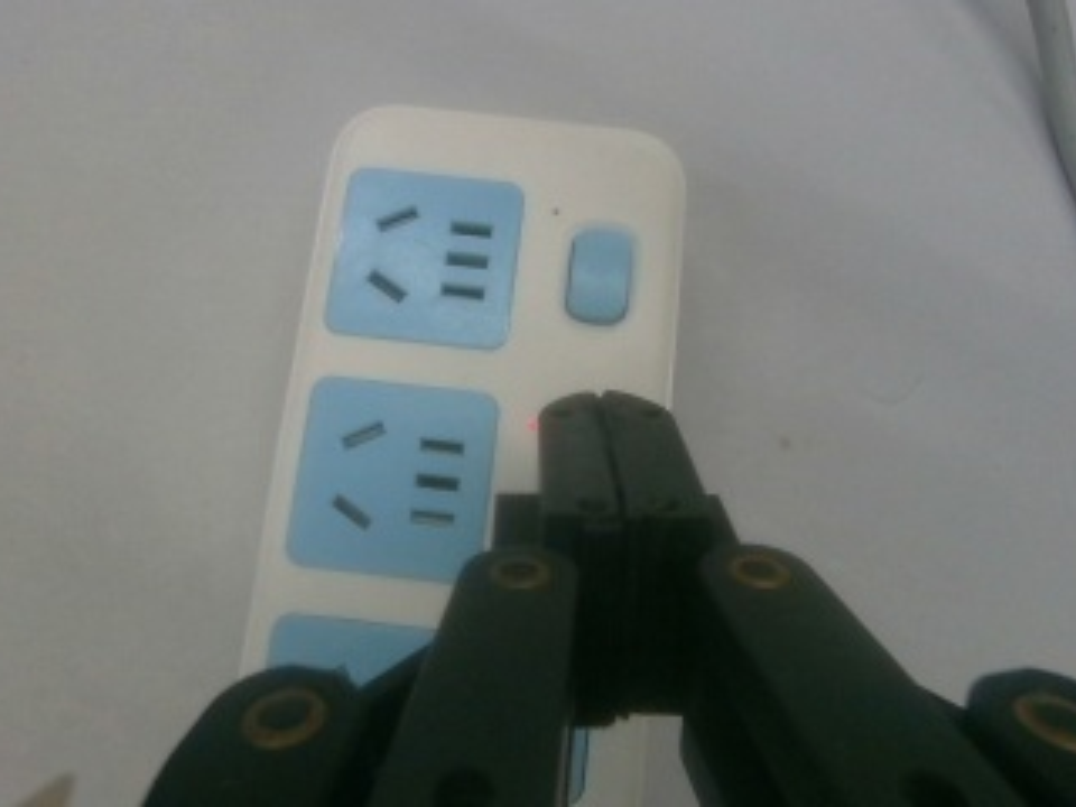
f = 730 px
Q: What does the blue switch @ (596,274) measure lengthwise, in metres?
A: 0.019 metres.
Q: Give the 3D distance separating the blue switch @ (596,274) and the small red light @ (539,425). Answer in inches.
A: 1.9 inches.
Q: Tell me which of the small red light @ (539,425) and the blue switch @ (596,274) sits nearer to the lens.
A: The small red light.
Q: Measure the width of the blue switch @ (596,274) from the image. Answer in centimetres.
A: 1.1 centimetres.
